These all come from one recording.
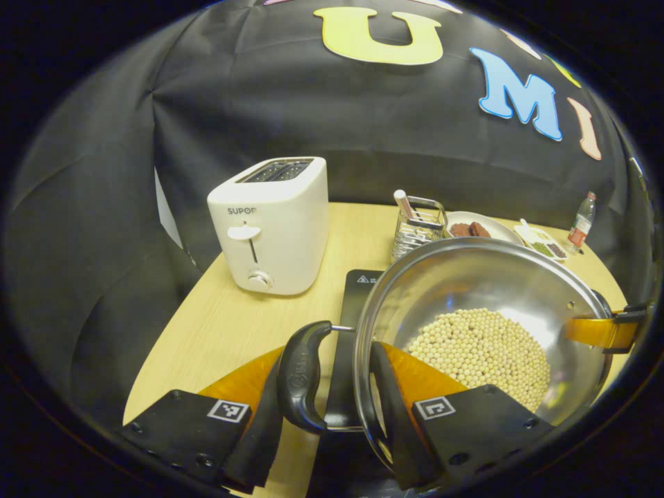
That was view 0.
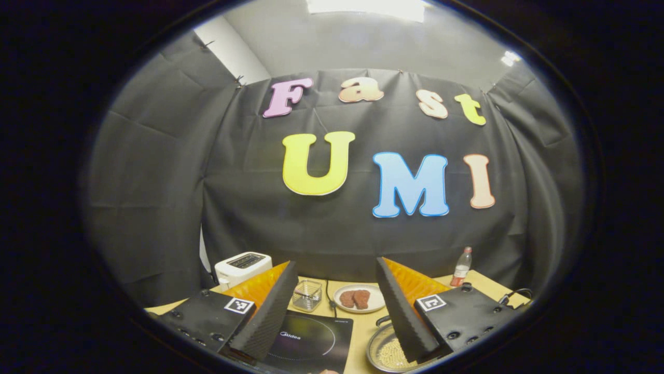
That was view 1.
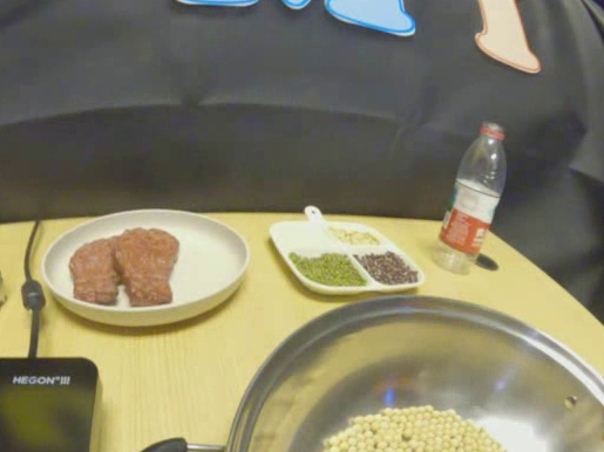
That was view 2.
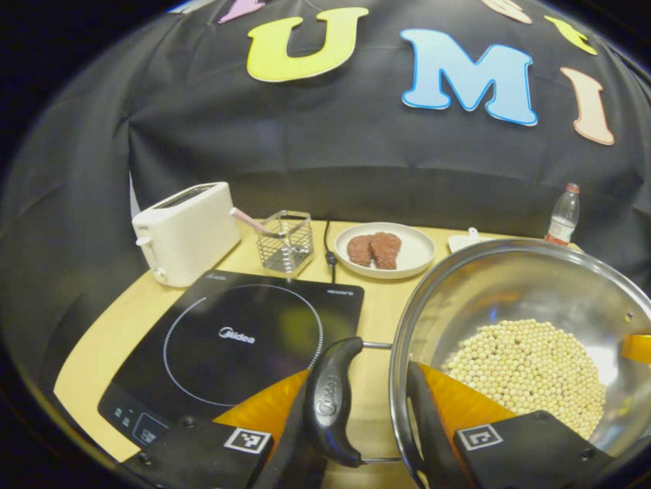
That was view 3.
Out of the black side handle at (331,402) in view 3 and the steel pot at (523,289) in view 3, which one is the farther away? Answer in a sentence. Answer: Of the black side handle at (331,402) in view 3 and the steel pot at (523,289) in view 3, the one farther from the camera is the steel pot.
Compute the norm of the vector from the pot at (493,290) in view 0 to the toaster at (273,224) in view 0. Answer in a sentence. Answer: The pot at (493,290) in view 0 and the toaster at (273,224) in view 0 sit about 0.283 m from each other.
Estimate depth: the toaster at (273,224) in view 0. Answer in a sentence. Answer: Relative to the camera, the toaster at (273,224) in view 0 sits at a depth of 0.249 m.
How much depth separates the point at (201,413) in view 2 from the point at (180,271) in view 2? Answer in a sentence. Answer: The front-to-back separation from the point at (201,413) in view 2 back to the point at (180,271) in view 2 is 0.156 m.
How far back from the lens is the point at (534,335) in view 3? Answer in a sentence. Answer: The point at (534,335) in view 3 has a depth from the camera of 0.162 m.
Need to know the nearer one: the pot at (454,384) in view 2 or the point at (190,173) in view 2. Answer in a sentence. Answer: Out of the pot at (454,384) in view 2 and the point at (190,173) in view 2, closest to the camera is the pot at (454,384) in view 2.
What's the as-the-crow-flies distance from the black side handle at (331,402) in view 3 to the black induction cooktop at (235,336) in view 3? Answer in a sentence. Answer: Going straight from the black side handle at (331,402) in view 3 to the black induction cooktop at (235,336) in view 3 covers 0.225 m.
